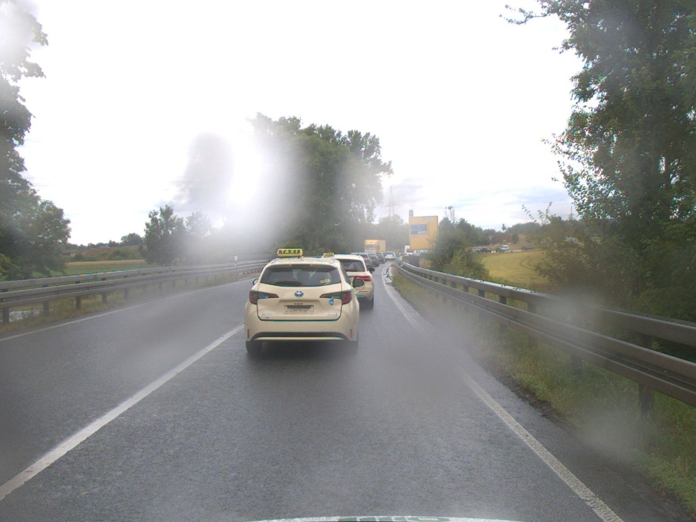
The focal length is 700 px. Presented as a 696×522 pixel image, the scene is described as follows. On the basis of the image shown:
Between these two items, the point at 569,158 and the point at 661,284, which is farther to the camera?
the point at 569,158

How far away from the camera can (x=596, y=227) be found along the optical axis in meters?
11.8

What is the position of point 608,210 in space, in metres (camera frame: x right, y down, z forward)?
(4.64, -0.86, 12.43)

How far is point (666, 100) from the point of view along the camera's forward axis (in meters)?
12.5

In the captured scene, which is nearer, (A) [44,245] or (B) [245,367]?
(B) [245,367]

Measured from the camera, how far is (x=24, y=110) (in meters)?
18.1

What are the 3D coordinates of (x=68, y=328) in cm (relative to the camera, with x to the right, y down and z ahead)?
(-571, 132, 1446)

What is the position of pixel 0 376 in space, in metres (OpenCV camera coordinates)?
(-4.35, 1.37, 8.86)

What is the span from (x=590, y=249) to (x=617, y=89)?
4455 mm

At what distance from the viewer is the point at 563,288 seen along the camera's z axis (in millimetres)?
14691

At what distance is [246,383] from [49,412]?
7.49 feet

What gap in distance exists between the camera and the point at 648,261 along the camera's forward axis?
38.4 feet

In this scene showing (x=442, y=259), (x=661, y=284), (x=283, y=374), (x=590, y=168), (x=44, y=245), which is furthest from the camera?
(x=44, y=245)

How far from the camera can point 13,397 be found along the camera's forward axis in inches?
297

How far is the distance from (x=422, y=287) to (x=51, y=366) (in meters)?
18.3

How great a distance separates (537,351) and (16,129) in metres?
14.1

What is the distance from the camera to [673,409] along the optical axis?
6.67 metres

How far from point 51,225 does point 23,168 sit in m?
39.4

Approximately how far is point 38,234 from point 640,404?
55068mm

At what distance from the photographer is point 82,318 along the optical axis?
1705 centimetres

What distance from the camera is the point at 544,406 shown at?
7147 mm

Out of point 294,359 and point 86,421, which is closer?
point 86,421

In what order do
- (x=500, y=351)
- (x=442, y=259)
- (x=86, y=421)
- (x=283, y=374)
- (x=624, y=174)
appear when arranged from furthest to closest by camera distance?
(x=442, y=259), (x=624, y=174), (x=500, y=351), (x=283, y=374), (x=86, y=421)
